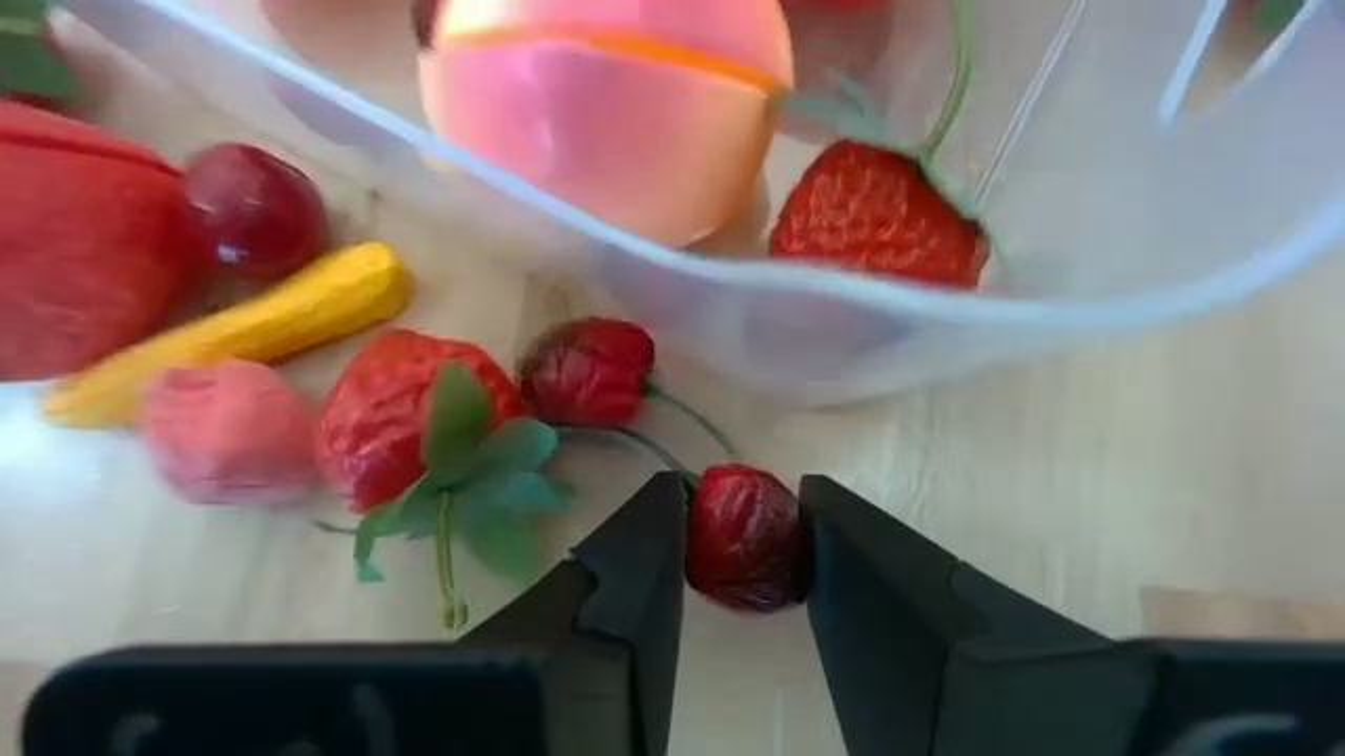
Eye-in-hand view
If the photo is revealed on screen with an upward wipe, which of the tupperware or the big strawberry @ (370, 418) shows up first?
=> the big strawberry
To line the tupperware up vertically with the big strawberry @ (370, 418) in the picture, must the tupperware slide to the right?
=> no
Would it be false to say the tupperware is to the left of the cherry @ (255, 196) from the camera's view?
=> yes
